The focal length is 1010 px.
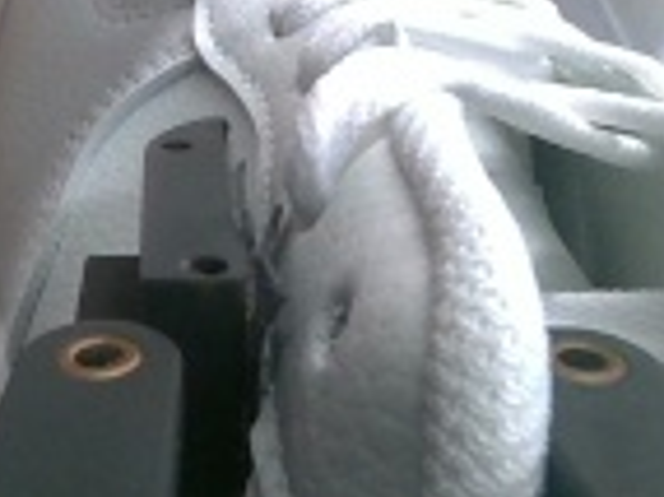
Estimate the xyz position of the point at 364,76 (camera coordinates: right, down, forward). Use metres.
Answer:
(0.003, -0.018, 0.108)

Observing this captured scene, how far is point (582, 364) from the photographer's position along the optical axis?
0.08 m

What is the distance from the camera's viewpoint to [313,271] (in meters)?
0.09

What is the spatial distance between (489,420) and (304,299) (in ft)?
0.07

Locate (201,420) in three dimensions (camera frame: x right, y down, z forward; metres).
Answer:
(-0.011, 0.015, 0.087)

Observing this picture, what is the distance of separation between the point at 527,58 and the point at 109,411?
80 millimetres

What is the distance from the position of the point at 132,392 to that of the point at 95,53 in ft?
0.31

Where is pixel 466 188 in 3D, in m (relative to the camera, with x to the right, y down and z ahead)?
(0.011, -0.005, 0.090)

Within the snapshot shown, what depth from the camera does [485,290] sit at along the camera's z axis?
0.08m

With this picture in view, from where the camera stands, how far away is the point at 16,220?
151mm

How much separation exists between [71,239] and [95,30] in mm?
35

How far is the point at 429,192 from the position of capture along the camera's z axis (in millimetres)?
90

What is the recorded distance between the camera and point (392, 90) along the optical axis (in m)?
0.11

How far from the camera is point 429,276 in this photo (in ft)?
0.27

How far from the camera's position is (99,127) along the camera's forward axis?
5.62 inches

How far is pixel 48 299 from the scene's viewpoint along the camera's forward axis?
145 mm

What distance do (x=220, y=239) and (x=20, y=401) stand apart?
2.6 cm
